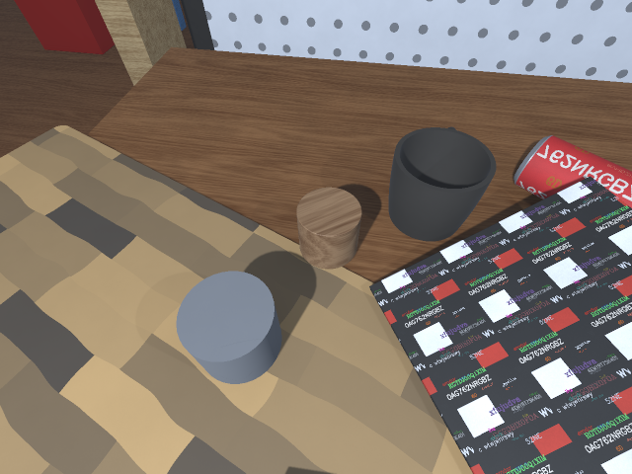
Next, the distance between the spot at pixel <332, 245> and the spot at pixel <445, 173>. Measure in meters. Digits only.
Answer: 0.144
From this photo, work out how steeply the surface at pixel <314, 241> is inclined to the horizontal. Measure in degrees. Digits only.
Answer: 90
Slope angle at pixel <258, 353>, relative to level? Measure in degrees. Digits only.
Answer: 90
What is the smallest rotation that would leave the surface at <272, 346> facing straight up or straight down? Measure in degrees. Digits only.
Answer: 90
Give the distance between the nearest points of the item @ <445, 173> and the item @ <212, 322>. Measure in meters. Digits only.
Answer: 0.134
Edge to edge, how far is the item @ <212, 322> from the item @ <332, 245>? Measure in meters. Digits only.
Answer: 0.054
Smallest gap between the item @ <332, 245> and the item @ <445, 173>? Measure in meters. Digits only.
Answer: 0.036
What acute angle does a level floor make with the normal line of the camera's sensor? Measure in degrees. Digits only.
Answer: 53
